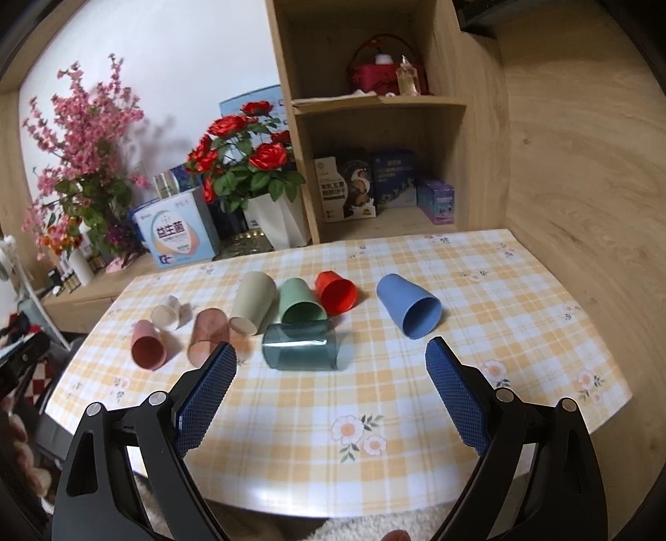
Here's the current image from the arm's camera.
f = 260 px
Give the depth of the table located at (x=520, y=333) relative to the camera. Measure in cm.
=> 32.4 cm
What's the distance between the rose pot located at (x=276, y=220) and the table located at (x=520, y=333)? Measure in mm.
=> 600 mm
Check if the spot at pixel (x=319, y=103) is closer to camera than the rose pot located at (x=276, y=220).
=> Yes
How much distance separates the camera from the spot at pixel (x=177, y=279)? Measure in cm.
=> 66.5 cm
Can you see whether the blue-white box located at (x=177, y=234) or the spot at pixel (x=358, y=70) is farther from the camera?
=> The blue-white box located at (x=177, y=234)
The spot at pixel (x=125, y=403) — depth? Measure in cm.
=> 31.2 cm
